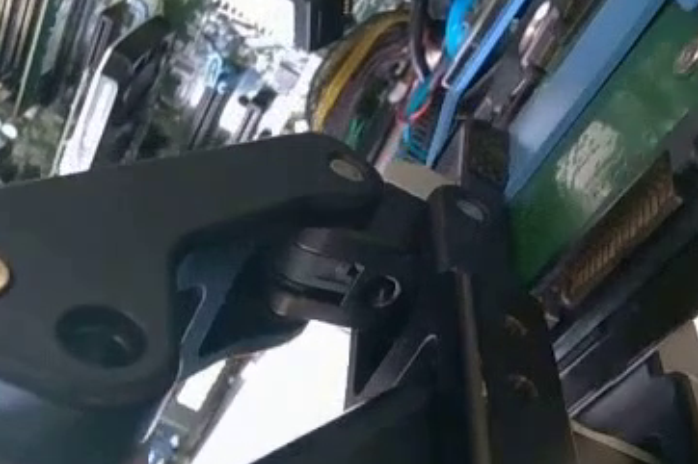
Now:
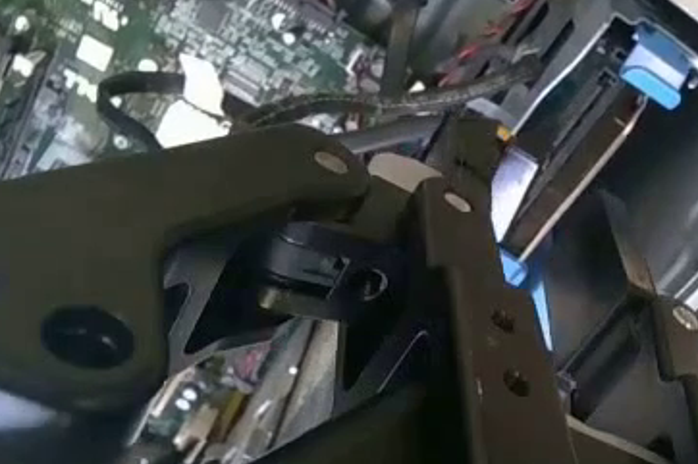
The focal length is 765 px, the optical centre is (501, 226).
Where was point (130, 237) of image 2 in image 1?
on the gripper
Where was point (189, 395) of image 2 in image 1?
hidden
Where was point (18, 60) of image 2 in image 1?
out of view
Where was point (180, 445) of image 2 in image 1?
hidden
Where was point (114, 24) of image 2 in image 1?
out of view
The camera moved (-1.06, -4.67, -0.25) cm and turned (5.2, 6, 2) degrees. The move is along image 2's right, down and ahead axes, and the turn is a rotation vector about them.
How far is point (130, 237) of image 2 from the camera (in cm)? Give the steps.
Match in image 1: it moves with the camera, so can't triangulate
Depth by eye ≈ 7.7 cm
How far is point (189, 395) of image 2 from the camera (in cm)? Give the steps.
Match in image 1: hidden, so can't triangulate
Depth by eye ≈ 42.4 cm
